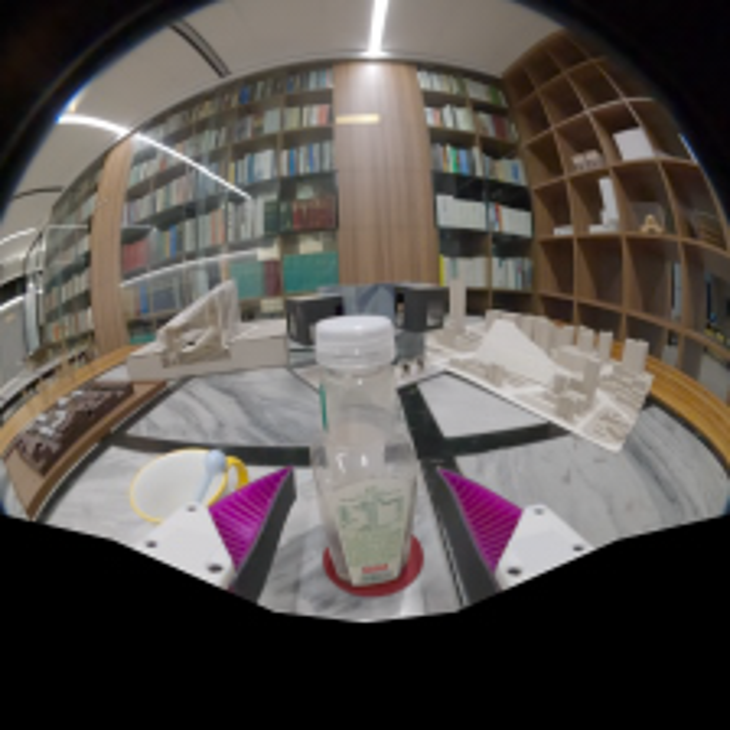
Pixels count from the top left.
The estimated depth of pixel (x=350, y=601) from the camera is 7 in.
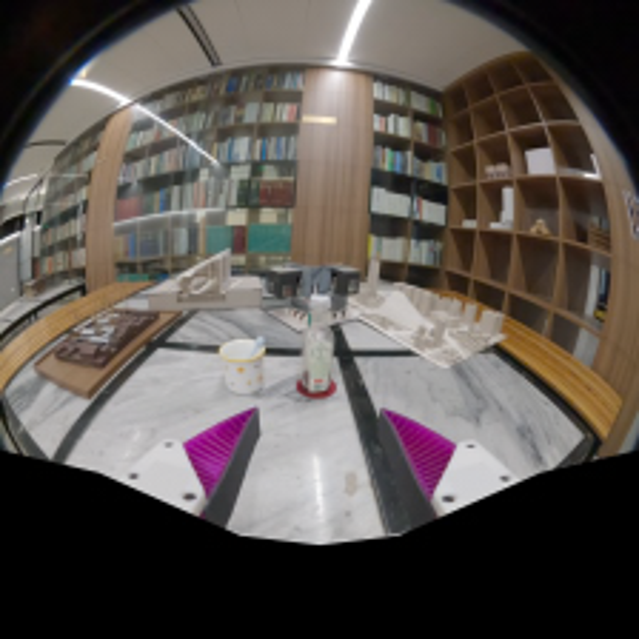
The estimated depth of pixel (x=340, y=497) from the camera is 11 in.
